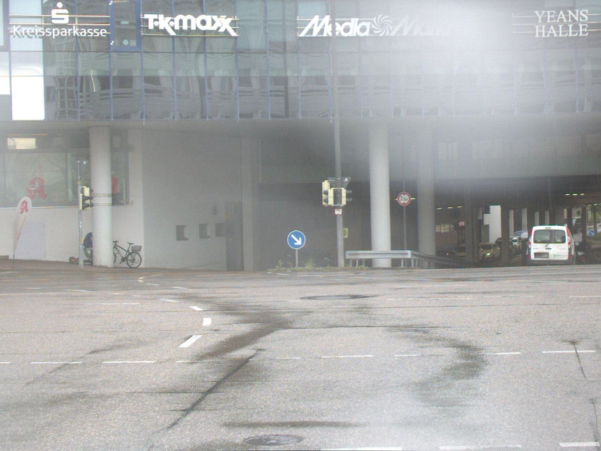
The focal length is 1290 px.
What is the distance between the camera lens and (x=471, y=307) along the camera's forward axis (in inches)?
745

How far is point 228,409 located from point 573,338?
5.70 meters

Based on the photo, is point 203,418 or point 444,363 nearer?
point 203,418

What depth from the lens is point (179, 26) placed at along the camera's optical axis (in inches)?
1876

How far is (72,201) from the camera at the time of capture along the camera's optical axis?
2049 inches

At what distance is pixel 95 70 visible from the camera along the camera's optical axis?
1854 inches

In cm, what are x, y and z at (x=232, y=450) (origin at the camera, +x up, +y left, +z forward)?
(-130, 40, 745)

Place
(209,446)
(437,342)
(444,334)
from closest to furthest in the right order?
(209,446) < (437,342) < (444,334)

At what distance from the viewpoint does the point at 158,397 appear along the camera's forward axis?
990 cm

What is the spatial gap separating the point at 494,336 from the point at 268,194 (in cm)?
4910

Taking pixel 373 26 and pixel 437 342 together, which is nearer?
pixel 437 342

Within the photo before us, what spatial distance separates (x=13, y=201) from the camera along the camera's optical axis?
2029 inches

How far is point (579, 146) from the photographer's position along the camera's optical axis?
192 feet

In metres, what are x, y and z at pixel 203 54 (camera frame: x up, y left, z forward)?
(6.37, 3.63, 48.28)

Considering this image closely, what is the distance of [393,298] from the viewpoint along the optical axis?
21.5 meters

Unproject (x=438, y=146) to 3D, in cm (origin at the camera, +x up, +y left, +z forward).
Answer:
(365, -643, 6003)

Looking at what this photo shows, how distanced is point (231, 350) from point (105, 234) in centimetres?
3779

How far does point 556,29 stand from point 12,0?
2050 centimetres

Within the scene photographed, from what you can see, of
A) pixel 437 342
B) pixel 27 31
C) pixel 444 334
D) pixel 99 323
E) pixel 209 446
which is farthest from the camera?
pixel 27 31

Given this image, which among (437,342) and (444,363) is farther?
(437,342)

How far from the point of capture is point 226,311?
19.6m

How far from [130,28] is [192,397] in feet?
128

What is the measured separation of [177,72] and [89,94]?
346 centimetres
